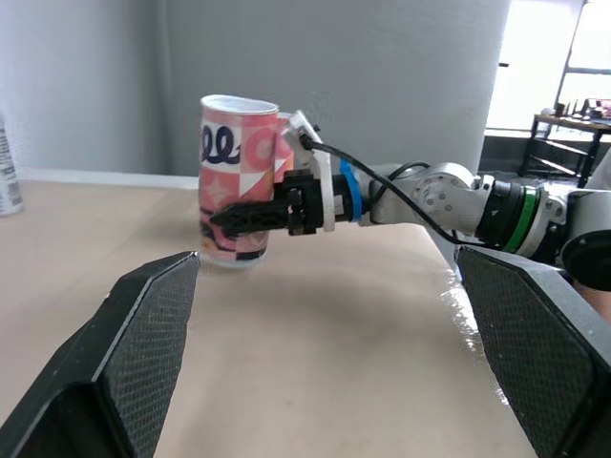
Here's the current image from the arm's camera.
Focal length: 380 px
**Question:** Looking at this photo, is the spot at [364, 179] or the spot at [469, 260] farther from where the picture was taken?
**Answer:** The spot at [364, 179].

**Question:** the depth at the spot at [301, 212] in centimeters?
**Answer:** Approx. 36.1 cm.

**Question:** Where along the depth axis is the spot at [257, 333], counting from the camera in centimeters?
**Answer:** Approx. 30.3 cm.

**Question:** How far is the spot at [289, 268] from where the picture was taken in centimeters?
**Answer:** Approx. 40.1 cm.

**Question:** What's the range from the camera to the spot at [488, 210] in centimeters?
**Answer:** Approx. 33.0 cm.

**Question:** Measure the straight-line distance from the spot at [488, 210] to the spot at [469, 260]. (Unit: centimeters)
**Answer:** Approx. 27.0 cm.

